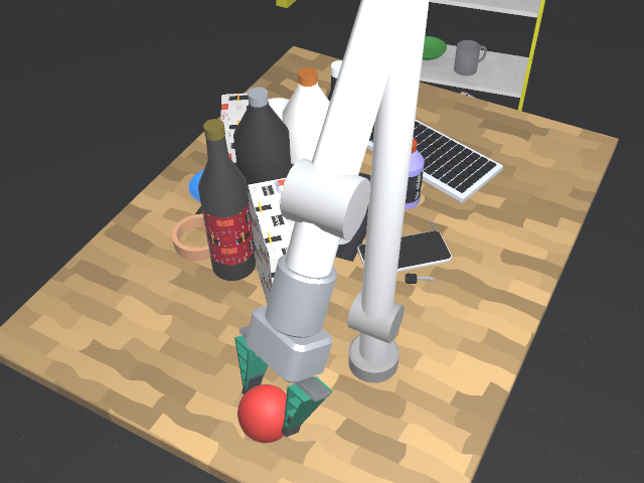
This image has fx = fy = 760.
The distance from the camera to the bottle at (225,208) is 1.17 m.
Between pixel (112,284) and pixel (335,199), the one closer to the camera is pixel (335,199).
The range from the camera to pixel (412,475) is 1.04 m.
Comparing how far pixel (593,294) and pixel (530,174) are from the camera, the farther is pixel (593,294).
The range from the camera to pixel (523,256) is 1.32 m.
